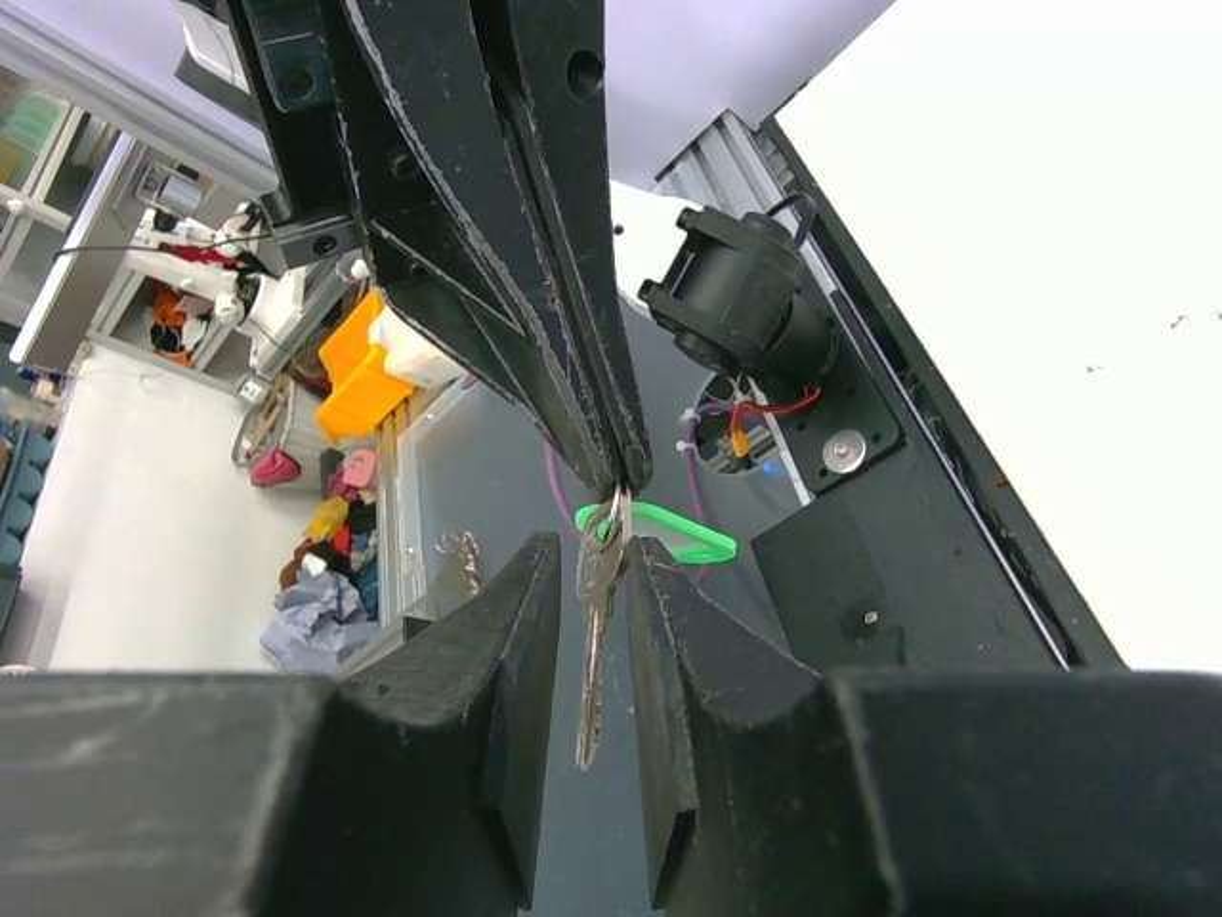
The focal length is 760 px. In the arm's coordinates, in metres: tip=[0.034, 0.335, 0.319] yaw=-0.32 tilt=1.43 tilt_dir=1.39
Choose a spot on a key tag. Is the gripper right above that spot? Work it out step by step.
Key tag: at (694, 539)
Going straight down, the gripper lands at: (598, 552)
Error right in the image: about -0.003 m
Error up in the image: about 0.015 m
Image right, in the arm's axes = (cos(yaw), sin(yaw)) = (cos(-0.32), sin(-0.32)) = (0.949, -0.315)
Image up, in the arm's axes = (-sin(yaw), cos(yaw)) = (0.315, 0.949)
Move = error right * image right + error up * image up = -0.003 * (0.949, -0.315) + 0.015 * (0.315, 0.949) = (0.002, 0.015) m
New position = tip + move = (0.034, 0.335) + (0.002, 0.015) = (0.036, 0.350) m
Length of the move = sqrt(0.002^2 + 0.015^2) = 0.015 m
Lined up (within 0.02 m)? 0.015 < 0.02, so yes
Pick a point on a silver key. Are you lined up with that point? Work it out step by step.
Silver key: at (600, 558)
Going straight down, the gripper lands at: (598, 552)
Error right in the image: about 0.000 m
Error up in the image: about -0.001 m
Image right, in the arm's axes = (cos(yaw), sin(yaw)) = (cos(-0.32), sin(-0.32)) = (0.949, -0.315)
Image up, in the arm's axes = (-sin(yaw), cos(yaw)) = (0.315, 0.949)
Move = error right * image right + error up * image up = 0.000 * (0.949, -0.315) + (-0.001) * (0.315, 0.949) = (0.000, -0.001) m
New position = tip + move = (0.034, 0.335) + (0.000, -0.001) = (0.034, 0.334) m
Length of the move = sqrt(0.000^2 + (-0.001)^2) = 0.001 m
Lined up (within 0.02 m)? 0.001 < 0.02, so yes
